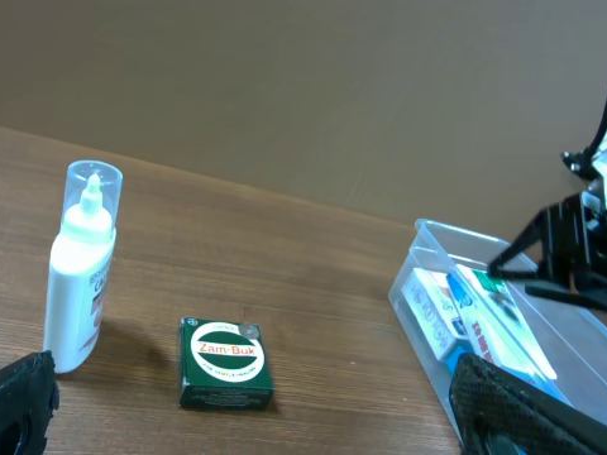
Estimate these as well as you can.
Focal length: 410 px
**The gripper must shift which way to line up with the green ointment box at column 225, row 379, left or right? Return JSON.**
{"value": "left"}

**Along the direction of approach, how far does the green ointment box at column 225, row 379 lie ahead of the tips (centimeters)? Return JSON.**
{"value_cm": 13.5}

